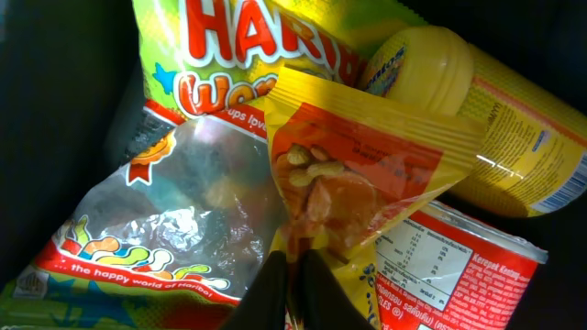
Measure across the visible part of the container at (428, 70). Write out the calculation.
Physical span ≈ 9.9 cm
Opposite edges: (370, 60), (580, 193)
Apparent span = √((580 - 370)² + (193 - 60)²) = 249 px
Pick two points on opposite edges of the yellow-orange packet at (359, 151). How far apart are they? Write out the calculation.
Physical span ≈ 4.9 cm
Opposite edges: (331, 252), (375, 97)
Apparent span = √((375 - 331)² + (252 - 97)²) = 161 px
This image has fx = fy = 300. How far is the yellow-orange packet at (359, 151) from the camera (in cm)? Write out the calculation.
Distance from the camera = focal length · physical span / apparent span = 300 · 4.9 / 161 = 9.1 cm
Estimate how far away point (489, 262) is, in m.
0.10
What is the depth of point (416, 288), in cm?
10.6
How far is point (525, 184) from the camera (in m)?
0.11
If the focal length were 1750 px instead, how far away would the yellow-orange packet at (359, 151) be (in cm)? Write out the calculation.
Distance from the camera = focal length · physical span / apparent span = 1750 · 4.9 / 161 = 53.3 cm
